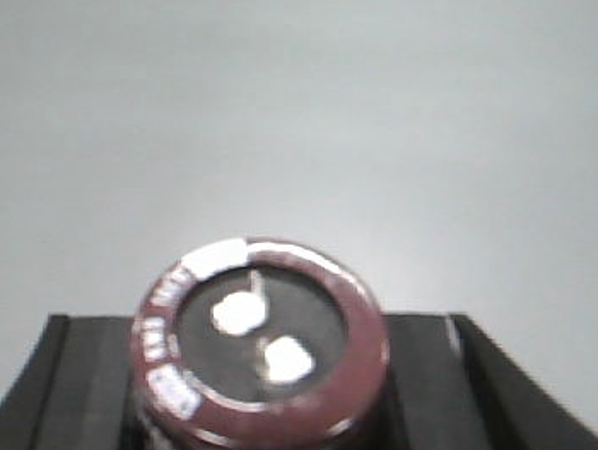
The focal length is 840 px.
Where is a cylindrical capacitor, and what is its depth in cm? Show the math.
Pixel: (258, 337)
Endpoints: (137, 411), (371, 411)
Span in the image = 371 − 137 = 234 px
Actual span ≈ 2.9 cm
Distance from the camera = focal length × actual span / span in the image = 840 × 2.9 / 234 = 10.4 cm
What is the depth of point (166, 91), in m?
1.67
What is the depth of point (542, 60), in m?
1.77
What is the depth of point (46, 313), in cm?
131.7
